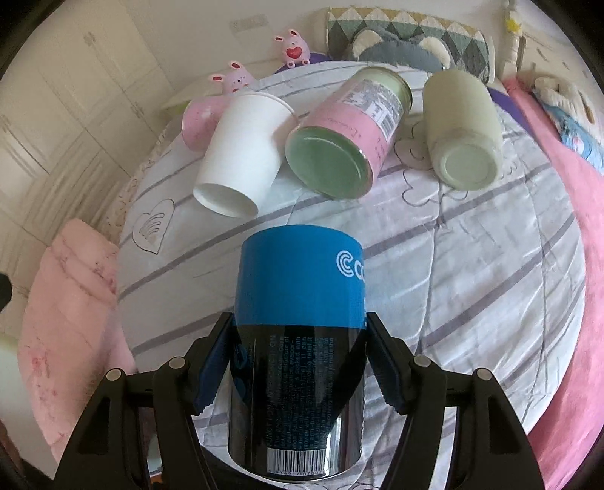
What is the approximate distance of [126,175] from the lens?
4.490 ft

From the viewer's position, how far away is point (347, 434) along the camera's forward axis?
0.072m

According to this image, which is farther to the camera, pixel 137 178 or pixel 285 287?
pixel 137 178

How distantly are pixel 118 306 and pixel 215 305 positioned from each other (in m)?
0.127

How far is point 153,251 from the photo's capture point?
0.191 m

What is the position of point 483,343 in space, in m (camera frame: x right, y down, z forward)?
(0.116, 0.053, 0.104)

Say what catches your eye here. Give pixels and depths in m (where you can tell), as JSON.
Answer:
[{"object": "pink cover", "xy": [596, 264]}, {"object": "pale green cup", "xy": [463, 128], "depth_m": 0.112}, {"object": "pink cup", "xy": [198, 121], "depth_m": 0.192}, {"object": "striped quilt", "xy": [472, 264], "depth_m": 0.127}, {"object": "white paper cup", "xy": [242, 151], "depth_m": 0.145}]

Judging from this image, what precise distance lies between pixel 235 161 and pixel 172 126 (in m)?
1.218

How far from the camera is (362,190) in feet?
0.496

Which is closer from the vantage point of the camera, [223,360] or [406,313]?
[223,360]

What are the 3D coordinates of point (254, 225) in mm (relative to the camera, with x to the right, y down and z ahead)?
(-34, -26, 177)

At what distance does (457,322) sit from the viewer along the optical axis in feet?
0.378

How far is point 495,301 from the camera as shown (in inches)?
4.41

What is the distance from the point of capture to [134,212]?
228 mm

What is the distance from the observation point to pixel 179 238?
0.190 metres

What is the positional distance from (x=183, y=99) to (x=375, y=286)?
5.013 feet

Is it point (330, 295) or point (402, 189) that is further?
point (402, 189)

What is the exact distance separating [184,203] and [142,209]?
71 millimetres
